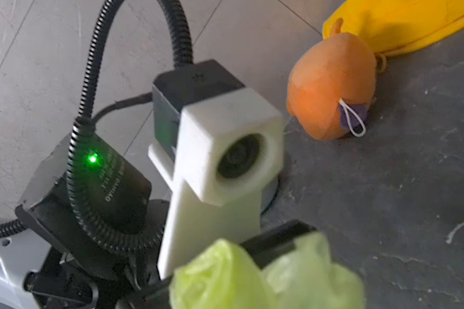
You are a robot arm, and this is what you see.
[request] gripper aperture needed for the orange toy in cm?
[reply] 9.5
[request] Depth estimate for the orange toy, please. In cm, please.
[reply] 46.1
